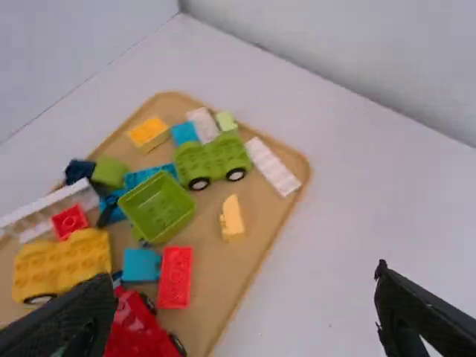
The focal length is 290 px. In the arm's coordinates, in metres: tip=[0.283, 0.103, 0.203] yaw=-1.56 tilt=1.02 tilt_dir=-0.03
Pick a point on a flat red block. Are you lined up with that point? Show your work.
Flat red block: pixel (176, 277)
Going straight down, the gripper lands at: (231, 339)
Error right in the picture ≈ -0.060 m
Error up in the picture ≈ 0.059 m
Picture right, in the arm's axes = (cos(yaw), sin(yaw)) = (cos(-1.56), sin(-1.56)) = (0.011, -1.000)
Picture up, in the arm's axes = (-sin(yaw), cos(yaw)) = (1.000, 0.011)
Move = error right * picture right + error up * picture up = -0.060 * (0.011, -1.000) + 0.059 * (1.000, 0.011) = (0.058, 0.061) m
Goal = tip + move = (0.283, 0.103) + (0.058, 0.061) = (0.341, 0.164) m
Length of the move = sqrt(0.058^2 + 0.061^2) = 0.084 m
Lined up (within 0.02 m)? 0.084 >= 0.02, so no
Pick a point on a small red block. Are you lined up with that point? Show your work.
Small red block: pixel (69, 221)
Going straight down, the gripper lands at: (231, 339)
Error right in the picture ≈ -0.188 m
Error up in the picture ≈ 0.117 m
Picture right, in the arm's axes = (cos(yaw), sin(yaw)) = (cos(-1.56), sin(-1.56)) = (0.011, -1.000)
Picture up, in the arm's axes = (-sin(yaw), cos(yaw)) = (1.000, 0.011)
Move = error right * picture right + error up * picture up = -0.188 * (0.011, -1.000) + 0.117 * (1.000, 0.011) = (0.115, 0.189) m
Goal = tip + move = (0.283, 0.103) + (0.115, 0.189) = (0.398, 0.292) m
Length of the move = sqrt(0.115^2 + 0.189^2) = 0.221 m
Lined up (within 0.02 m)? 0.221 >= 0.02, so no
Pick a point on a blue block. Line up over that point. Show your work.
Blue block: pixel (142, 264)
Going straight down, the gripper lands at: (231, 339)
Error right in the picture ≈ -0.094 m
Error up in the picture ≈ 0.067 m
Picture right, in the arm's axes = (cos(yaw), sin(yaw)) = (cos(-1.56), sin(-1.56)) = (0.011, -1.000)
Picture up, in the arm's axes = (-sin(yaw), cos(yaw)) = (1.000, 0.011)
Move = error right * picture right + error up * picture up = -0.094 * (0.011, -1.000) + 0.067 * (1.000, 0.011) = (0.066, 0.095) m
Goal = tip + move = (0.283, 0.103) + (0.066, 0.095) = (0.349, 0.198) m
Length of the move = sqrt(0.066^2 + 0.095^2) = 0.116 m
Already lined up (within 0.02 m)? 0.116 >= 0.02, so no
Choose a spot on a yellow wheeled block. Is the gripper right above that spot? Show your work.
Yellow wheeled block: pixel (63, 262)
Going straight down, the gripper lands at: (231, 339)
Error right in the picture ≈ -0.178 m
Error up in the picture ≈ 0.069 m
Picture right, in the arm's axes = (cos(yaw), sin(yaw)) = (cos(-1.56), sin(-1.56)) = (0.011, -1.000)
Picture up, in the arm's axes = (-sin(yaw), cos(yaw)) = (1.000, 0.011)
Move = error right * picture right + error up * picture up = -0.178 * (0.011, -1.000) + 0.069 * (1.000, 0.011) = (0.067, 0.179) m
Goal = tip + move = (0.283, 0.103) + (0.067, 0.179) = (0.350, 0.282) m
Length of the move = sqrt(0.067^2 + 0.179^2) = 0.191 m
Lined up (within 0.02 m)? 0.191 >= 0.02, so no
